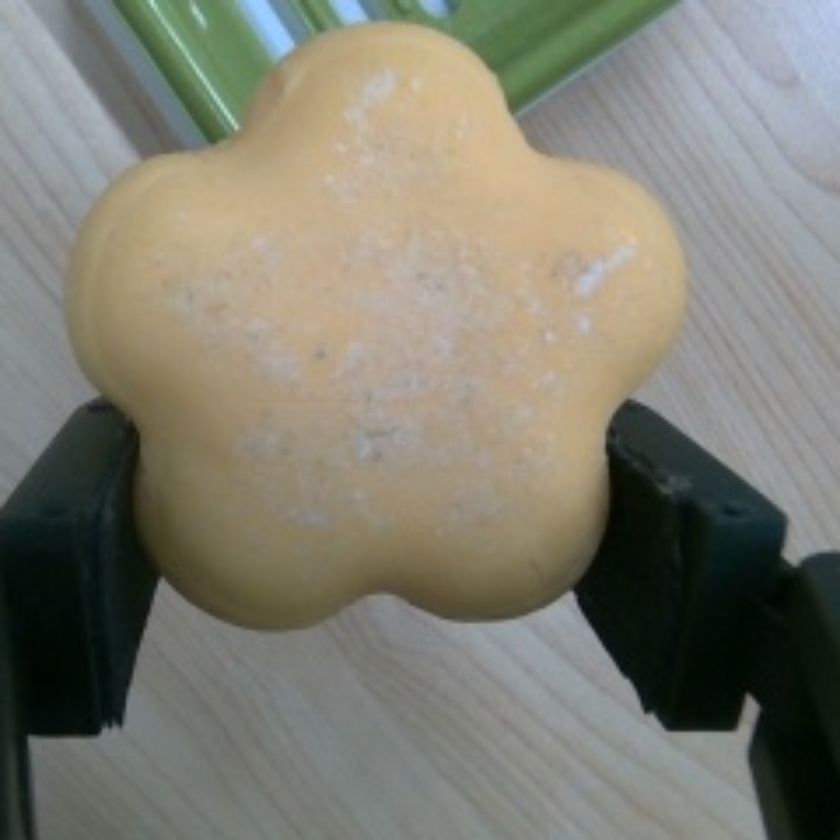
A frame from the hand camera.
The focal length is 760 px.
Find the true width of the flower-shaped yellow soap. 6.0 cm
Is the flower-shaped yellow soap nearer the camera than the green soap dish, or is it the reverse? The flower-shaped yellow soap
